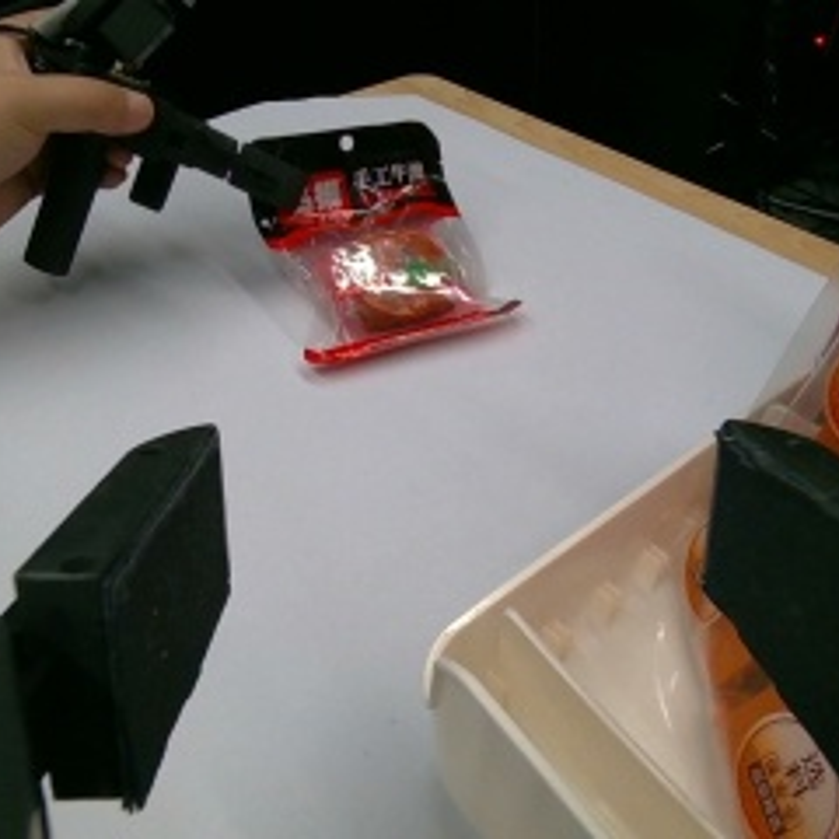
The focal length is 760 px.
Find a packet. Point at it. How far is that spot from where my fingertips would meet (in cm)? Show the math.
Where the fingertips would meet: pixel (464, 463), depth ≈ 11.2 cm
Packet: pixel (372, 249), depth ≈ 41.0 cm
Ahead = object depth - fingertip depth = 41.0 - 11.2 = 29.8 cm
Right of the fingertips ≈ -2.6 cm
Down from the fingertips ≈ -9.8 cm
Distance = sqrt(ahead^2 + right^2 + down^2) = sqrt(29.8^2 + (-2.6)^2 + (-9.8)^2) = 31.5 cm
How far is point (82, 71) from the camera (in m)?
0.351
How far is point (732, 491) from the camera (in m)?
0.093
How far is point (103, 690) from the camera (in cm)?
6.6
